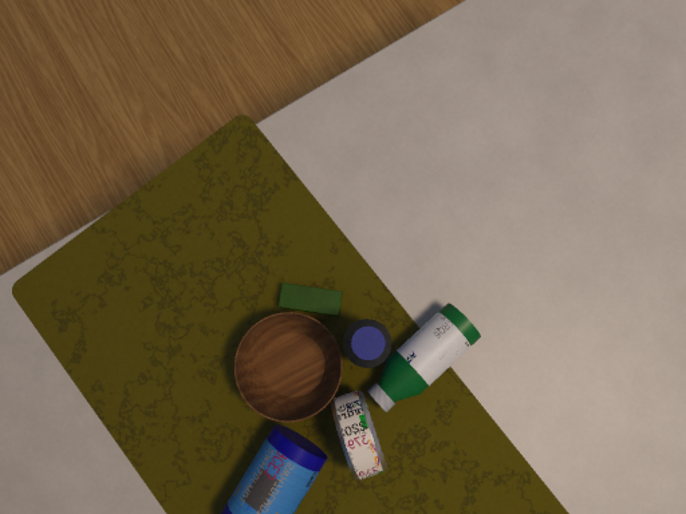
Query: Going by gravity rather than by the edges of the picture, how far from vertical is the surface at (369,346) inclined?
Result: 90°
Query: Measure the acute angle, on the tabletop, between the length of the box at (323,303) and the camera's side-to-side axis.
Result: 9°
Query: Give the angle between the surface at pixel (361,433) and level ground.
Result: 8°
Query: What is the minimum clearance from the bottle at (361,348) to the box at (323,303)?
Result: 2 centimetres
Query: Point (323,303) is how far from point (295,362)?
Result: 7 centimetres
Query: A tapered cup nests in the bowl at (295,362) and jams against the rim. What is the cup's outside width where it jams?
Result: 11 centimetres
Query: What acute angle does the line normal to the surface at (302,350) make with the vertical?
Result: 0°
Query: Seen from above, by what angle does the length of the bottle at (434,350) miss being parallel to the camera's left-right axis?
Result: 42°
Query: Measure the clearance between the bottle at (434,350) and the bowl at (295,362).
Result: 3 centimetres
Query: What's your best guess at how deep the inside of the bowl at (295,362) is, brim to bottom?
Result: 5 centimetres
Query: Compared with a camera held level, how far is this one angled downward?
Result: 82°
